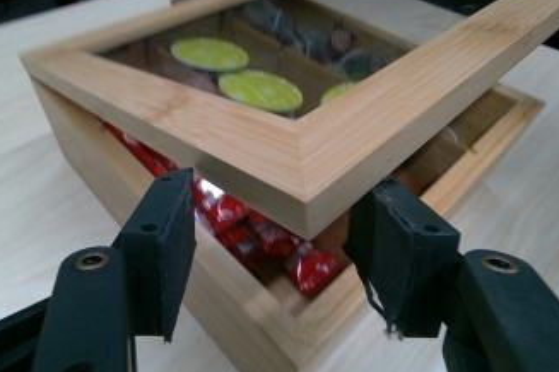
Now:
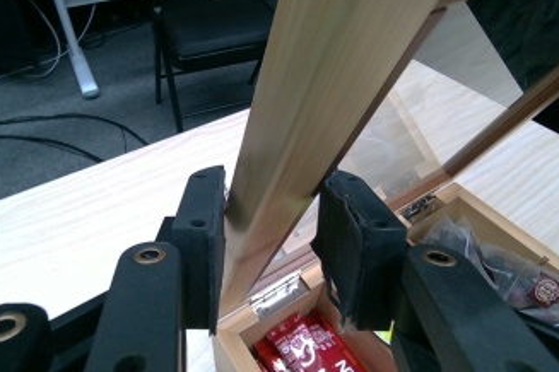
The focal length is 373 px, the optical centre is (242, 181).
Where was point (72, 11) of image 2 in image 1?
out of view
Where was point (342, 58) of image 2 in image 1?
moved
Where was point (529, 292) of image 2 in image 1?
[327, 42]
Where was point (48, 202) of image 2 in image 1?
out of view
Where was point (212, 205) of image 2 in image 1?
on the gripper
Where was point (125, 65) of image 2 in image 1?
hidden
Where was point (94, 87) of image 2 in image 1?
hidden
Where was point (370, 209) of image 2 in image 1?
on the gripper
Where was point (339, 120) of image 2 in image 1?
moved
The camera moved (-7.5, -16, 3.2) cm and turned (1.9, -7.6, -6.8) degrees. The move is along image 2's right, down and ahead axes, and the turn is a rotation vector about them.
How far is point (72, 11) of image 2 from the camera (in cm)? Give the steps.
Match in image 1: out of view, so can't triangulate
Depth: about 179.2 cm
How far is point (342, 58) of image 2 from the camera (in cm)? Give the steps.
Match in image 1: it moved, so can't triangulate
Depth: about 6.0 cm
